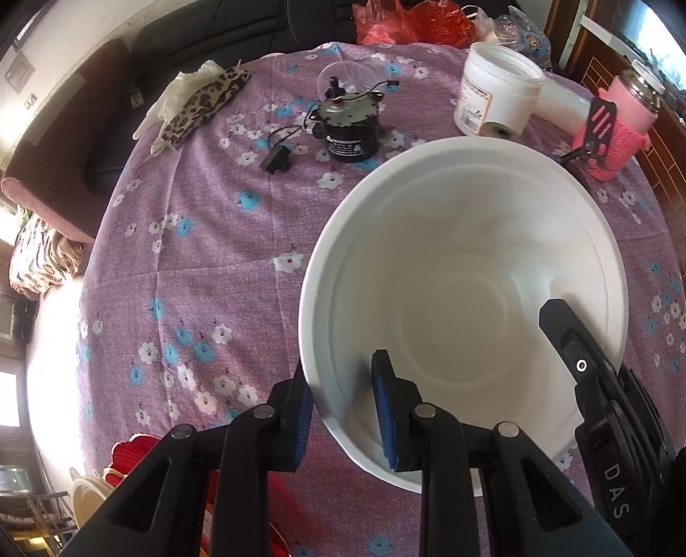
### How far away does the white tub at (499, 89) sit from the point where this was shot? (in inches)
Roughly 7.9 inches.

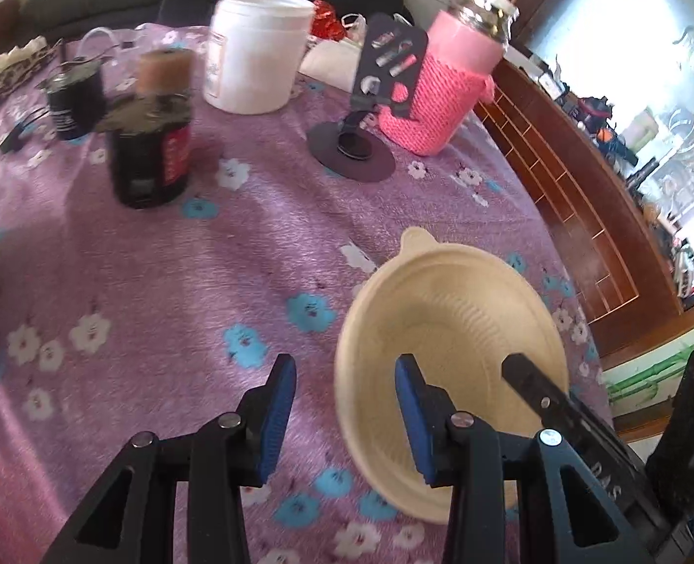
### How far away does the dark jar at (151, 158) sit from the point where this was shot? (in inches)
Roughly 5.2 inches.

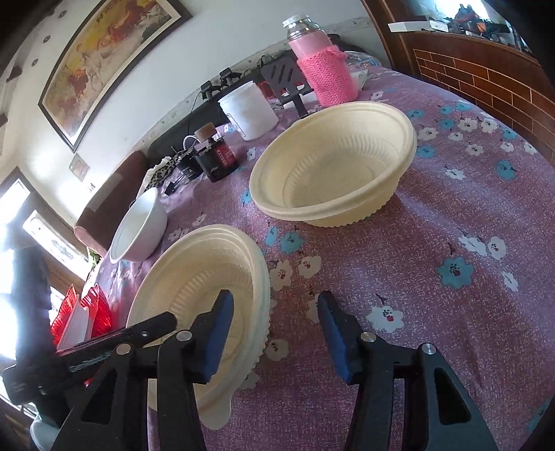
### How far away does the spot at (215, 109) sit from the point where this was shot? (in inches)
Roughly 49.6 inches.

